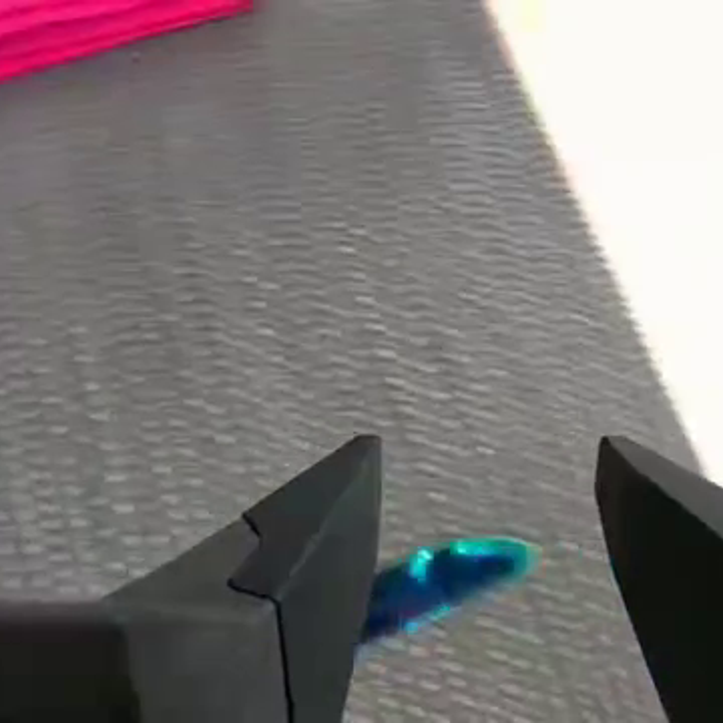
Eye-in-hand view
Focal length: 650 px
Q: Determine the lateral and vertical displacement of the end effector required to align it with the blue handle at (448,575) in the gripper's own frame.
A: Left 1.0 cm, down 8.5 cm
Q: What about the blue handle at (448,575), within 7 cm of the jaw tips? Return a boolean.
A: False
